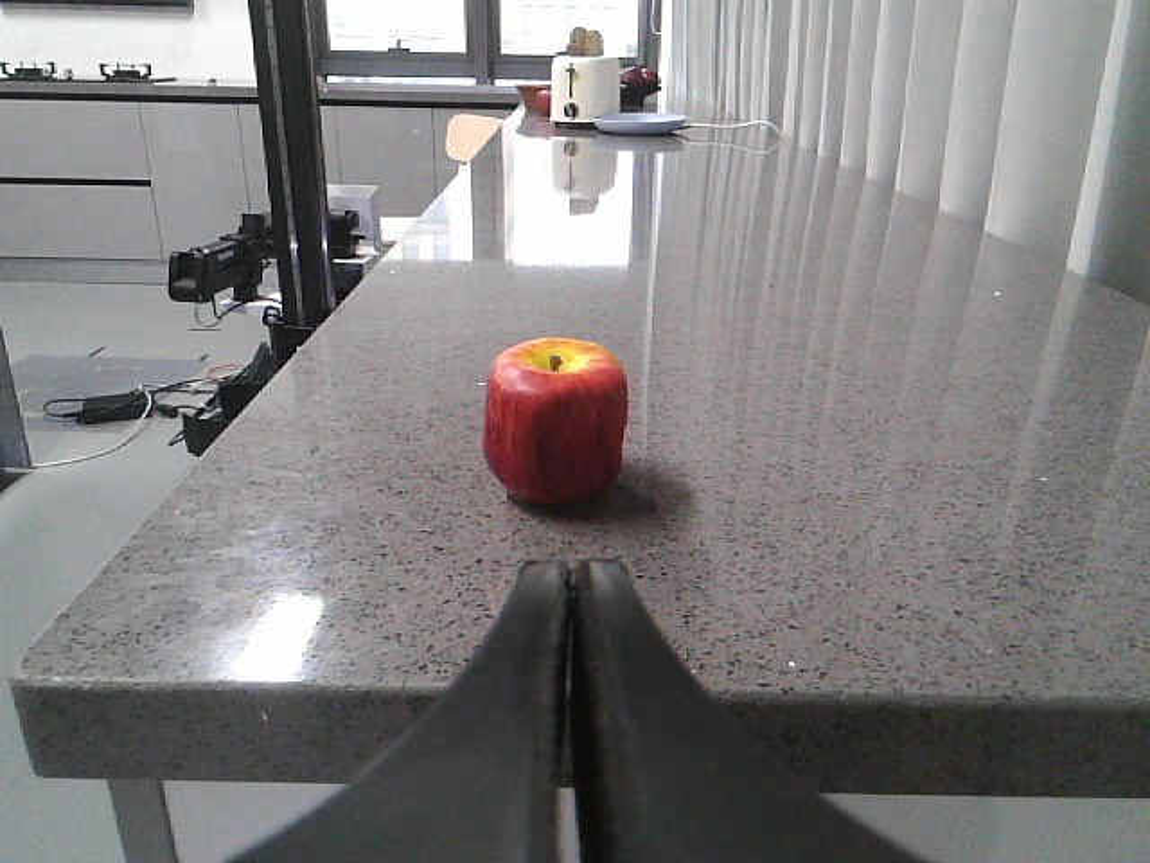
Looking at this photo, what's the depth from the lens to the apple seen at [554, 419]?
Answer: That's 36.4 centimetres.
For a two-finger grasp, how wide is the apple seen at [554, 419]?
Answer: roughly 6.1 centimetres
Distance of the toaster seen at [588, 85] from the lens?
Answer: 222.9 centimetres.
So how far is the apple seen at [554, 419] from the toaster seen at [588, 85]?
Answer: The distance is about 202.8 centimetres.
